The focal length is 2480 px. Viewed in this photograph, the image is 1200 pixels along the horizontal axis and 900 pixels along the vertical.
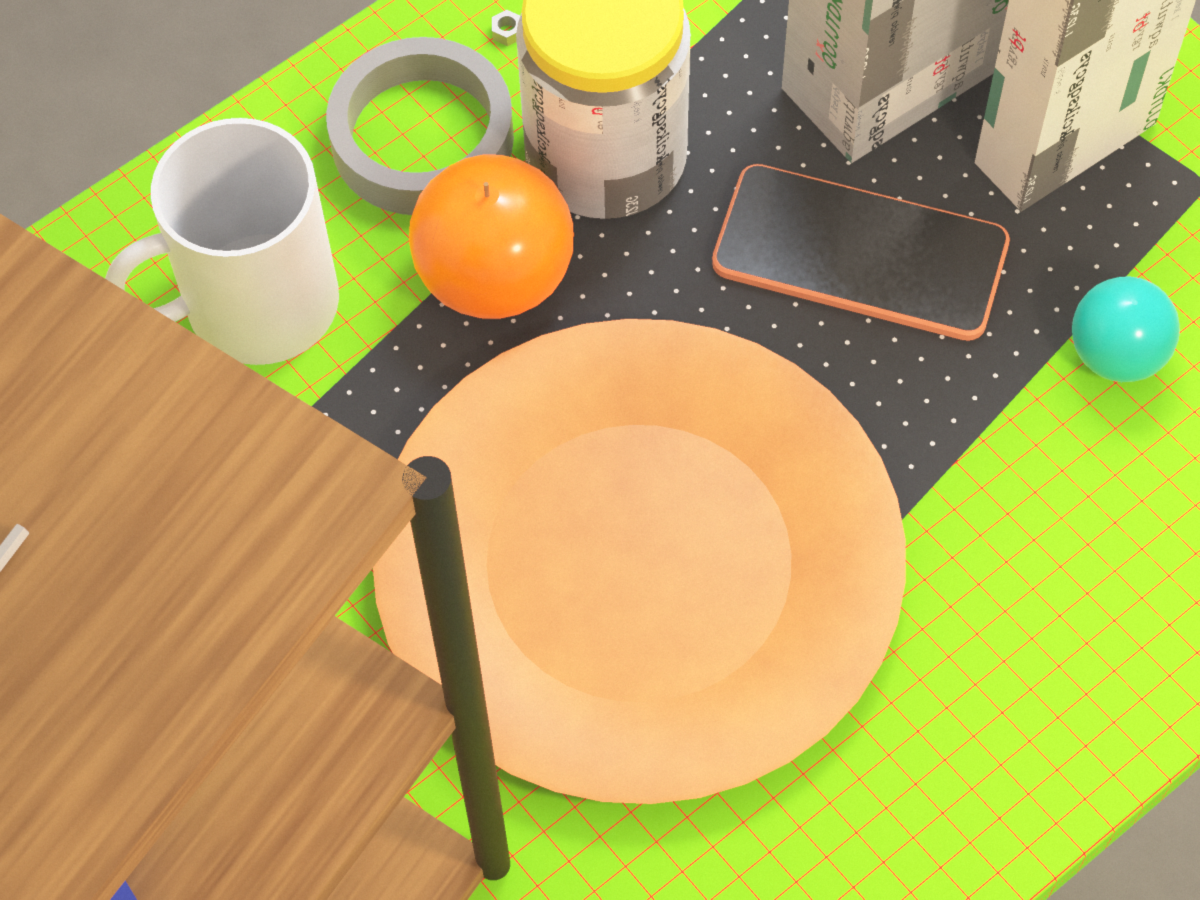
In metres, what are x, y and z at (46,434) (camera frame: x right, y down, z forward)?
(-0.179, -0.005, 0.802)

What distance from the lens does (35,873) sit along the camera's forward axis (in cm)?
73.5

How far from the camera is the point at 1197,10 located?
7.396ft

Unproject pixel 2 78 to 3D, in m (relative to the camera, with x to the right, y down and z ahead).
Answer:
(-0.539, -0.335, 2.240)

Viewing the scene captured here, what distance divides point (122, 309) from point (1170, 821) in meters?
1.278

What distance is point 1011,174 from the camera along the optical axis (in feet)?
4.238

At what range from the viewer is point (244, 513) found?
0.788 meters

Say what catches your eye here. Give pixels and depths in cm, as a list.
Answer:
- jar (605, 99): 121.0 cm
- phone (861, 251): 128.7 cm

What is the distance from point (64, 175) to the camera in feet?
7.189

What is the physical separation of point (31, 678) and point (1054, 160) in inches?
27.32

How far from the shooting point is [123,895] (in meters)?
0.915

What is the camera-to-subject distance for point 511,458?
1236 mm

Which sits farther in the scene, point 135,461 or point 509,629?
point 509,629

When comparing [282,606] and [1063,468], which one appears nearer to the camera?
[282,606]

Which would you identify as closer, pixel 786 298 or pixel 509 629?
pixel 509 629

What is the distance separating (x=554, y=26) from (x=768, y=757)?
36.8 cm

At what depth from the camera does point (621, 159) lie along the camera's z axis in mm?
1254

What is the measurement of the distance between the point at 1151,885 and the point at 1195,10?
2.717 ft
